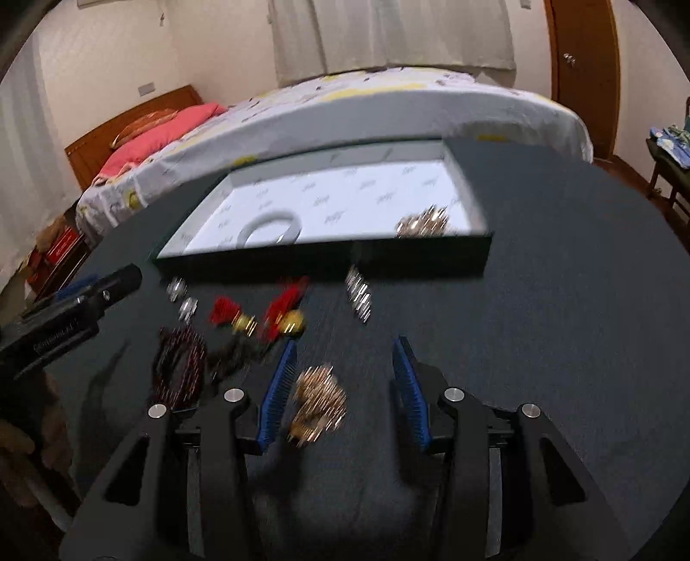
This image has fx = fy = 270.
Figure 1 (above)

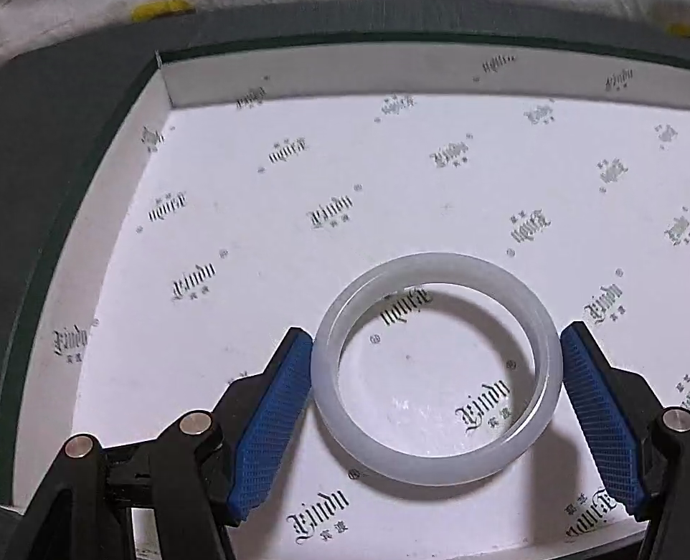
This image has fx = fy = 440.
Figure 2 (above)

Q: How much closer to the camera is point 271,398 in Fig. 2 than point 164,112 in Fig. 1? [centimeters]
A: 99.7
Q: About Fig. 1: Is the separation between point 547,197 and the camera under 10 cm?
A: No
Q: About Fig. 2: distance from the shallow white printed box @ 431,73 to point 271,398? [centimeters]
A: 17.6
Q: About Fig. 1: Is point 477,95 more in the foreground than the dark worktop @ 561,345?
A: No
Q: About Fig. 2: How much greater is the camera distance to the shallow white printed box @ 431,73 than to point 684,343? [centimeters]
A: 7.4
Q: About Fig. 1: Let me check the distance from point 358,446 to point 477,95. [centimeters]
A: 59.2
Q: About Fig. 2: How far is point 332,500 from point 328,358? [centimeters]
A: 4.2
